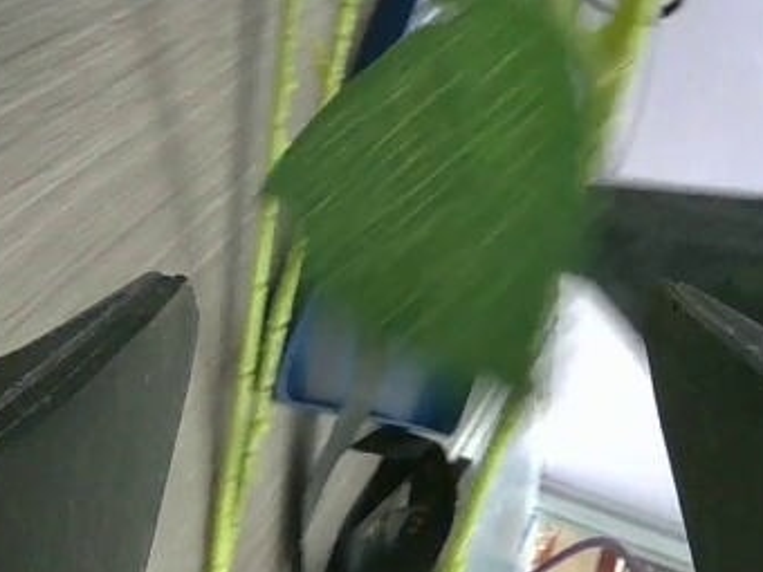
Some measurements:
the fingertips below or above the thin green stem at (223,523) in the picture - Above.
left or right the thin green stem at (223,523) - Left.
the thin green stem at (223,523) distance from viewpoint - 0.29 m.
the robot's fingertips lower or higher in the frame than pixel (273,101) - Lower.
